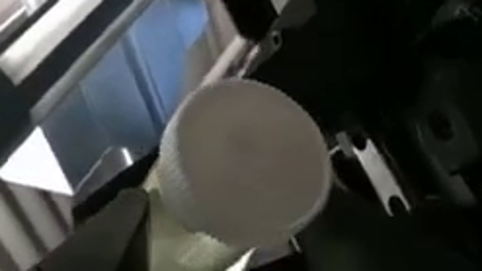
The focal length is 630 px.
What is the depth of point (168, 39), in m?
2.134
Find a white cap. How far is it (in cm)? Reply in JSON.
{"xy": [244, 170], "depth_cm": 9.4}
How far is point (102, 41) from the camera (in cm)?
146.1
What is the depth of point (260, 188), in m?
0.094
